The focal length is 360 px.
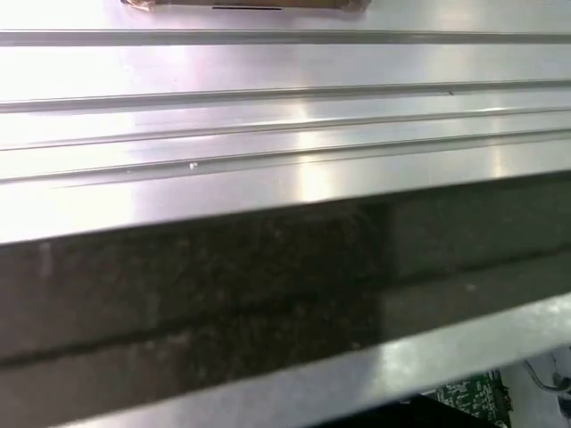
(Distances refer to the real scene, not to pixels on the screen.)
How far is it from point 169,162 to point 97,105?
4.6 centimetres

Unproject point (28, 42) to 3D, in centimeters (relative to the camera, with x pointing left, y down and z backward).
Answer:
(12.9, -8.9, -17.7)

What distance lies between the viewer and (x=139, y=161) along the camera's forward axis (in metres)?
0.182

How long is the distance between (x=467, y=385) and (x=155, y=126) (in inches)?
8.82

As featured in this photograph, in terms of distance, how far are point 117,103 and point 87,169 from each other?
3.8cm

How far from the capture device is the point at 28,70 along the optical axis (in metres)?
0.175

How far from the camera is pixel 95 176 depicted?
0.178 m

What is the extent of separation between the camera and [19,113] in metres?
0.173

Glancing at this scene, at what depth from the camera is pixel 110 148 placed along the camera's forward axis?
180 millimetres

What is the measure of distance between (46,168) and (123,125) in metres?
0.043

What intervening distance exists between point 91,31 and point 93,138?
0.058 m

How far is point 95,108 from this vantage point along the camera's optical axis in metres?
0.181

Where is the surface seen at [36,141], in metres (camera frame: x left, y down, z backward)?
(0.123, -0.038, -0.173)

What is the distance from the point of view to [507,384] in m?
0.218

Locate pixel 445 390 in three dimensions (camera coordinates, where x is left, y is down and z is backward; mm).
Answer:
(-89, 95, -194)

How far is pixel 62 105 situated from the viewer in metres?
0.177

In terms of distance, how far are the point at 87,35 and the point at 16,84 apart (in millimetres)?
43

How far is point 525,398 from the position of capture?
220mm
